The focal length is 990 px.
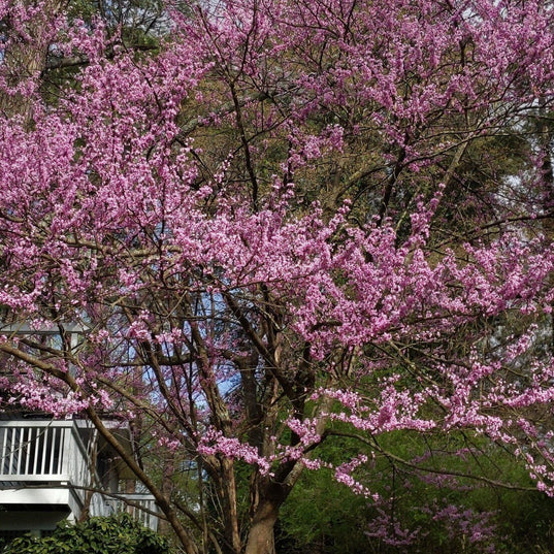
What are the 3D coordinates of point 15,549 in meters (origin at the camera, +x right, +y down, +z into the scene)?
(-3.09, 3.22, 11.65)

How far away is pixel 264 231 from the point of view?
18.1 ft

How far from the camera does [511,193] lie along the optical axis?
9.04 meters

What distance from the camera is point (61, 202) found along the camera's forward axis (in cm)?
568

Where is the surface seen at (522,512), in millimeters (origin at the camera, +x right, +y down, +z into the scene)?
(3459, 3317, 14188)

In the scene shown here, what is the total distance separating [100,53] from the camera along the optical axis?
309 inches

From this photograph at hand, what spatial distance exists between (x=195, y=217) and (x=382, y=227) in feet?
4.18

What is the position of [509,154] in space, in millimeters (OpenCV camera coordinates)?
(2505, -1330, 10792)

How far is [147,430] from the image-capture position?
9001 mm

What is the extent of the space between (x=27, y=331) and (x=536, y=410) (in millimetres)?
4708

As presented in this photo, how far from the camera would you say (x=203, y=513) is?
669 centimetres

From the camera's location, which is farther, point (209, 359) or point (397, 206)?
point (397, 206)

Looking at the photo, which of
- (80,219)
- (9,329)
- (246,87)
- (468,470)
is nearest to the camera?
(80,219)

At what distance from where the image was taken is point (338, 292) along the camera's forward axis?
220 inches

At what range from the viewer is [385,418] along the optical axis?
17.8 feet

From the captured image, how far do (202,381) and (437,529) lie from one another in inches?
325

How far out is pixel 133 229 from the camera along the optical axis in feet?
19.1

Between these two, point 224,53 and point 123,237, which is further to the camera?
point 224,53

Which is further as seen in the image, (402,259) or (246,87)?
(246,87)

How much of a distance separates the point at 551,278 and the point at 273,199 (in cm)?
282

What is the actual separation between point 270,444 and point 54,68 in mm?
5843

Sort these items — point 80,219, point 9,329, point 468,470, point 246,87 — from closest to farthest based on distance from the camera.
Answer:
point 80,219 < point 9,329 < point 246,87 < point 468,470

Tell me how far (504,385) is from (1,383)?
3483mm
